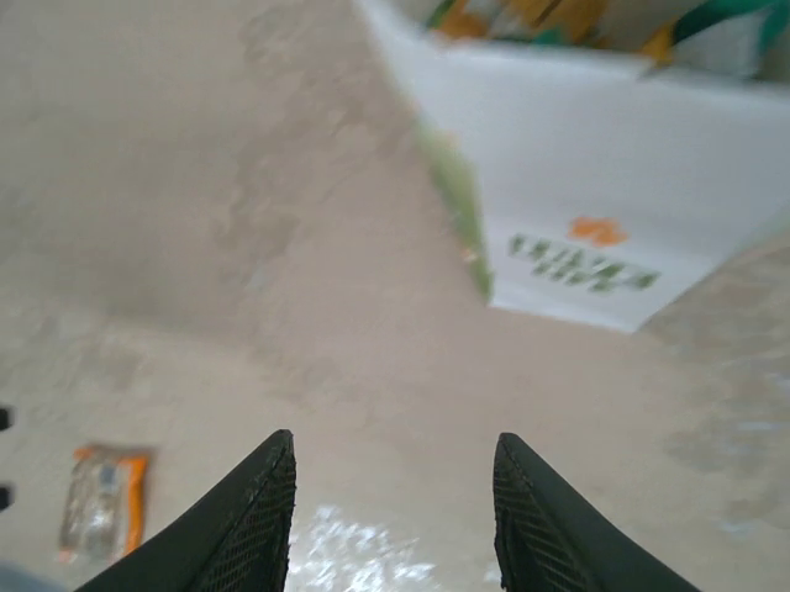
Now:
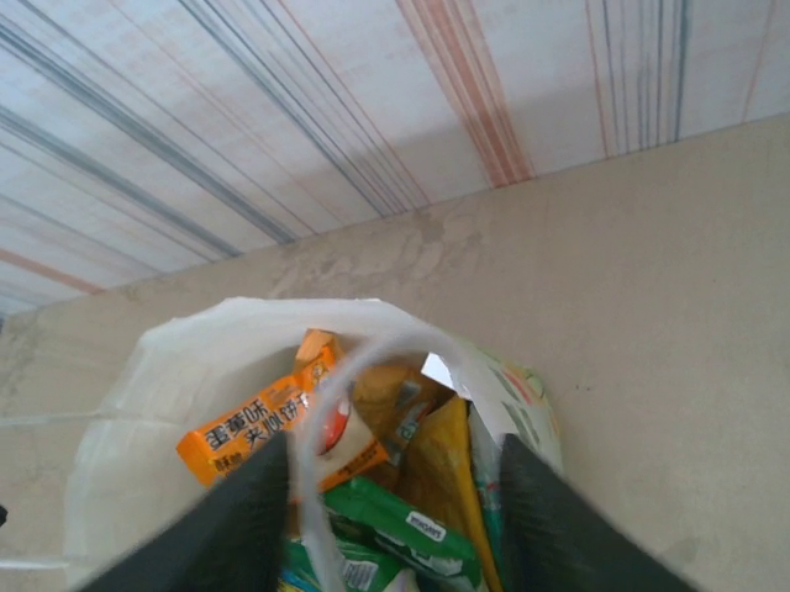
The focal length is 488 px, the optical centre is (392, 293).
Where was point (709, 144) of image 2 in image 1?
out of view
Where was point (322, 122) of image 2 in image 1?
out of view
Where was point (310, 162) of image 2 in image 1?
out of view
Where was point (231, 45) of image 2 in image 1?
out of view
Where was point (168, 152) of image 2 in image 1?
out of view
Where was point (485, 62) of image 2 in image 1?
out of view
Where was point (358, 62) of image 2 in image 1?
out of view
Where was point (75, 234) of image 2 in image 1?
out of view
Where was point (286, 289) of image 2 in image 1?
out of view
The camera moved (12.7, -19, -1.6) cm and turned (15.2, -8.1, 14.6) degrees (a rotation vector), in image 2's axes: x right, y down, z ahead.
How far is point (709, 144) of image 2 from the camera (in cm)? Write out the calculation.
In image 1: out of view, so can't triangulate
Depth by eye ≈ 40.1 cm
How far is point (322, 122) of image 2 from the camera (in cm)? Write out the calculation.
In image 1: out of view, so can't triangulate
Depth by eye ≈ 39.8 cm
